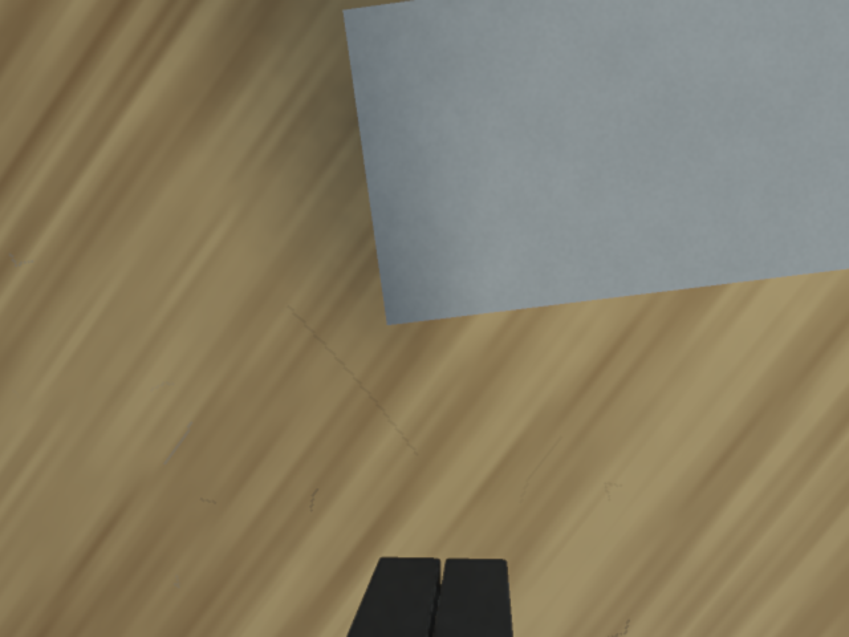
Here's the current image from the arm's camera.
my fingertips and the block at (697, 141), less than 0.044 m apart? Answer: no
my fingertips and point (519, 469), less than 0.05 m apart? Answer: yes
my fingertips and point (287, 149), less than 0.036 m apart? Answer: no
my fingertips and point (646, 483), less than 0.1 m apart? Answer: yes
